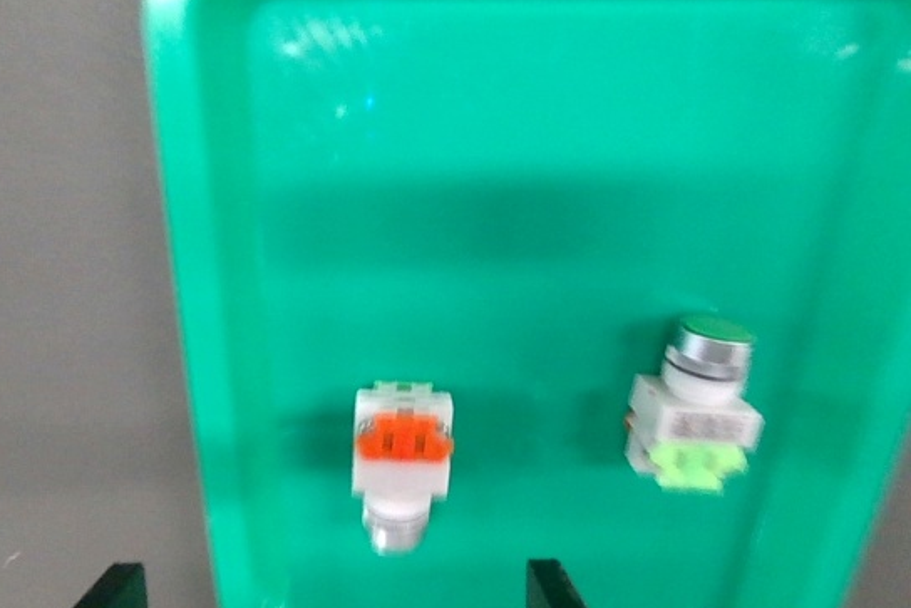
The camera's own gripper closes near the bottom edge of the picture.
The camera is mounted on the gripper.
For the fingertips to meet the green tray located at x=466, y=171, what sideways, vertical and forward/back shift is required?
41 millimeters right, 122 millimeters up and 76 millimeters forward
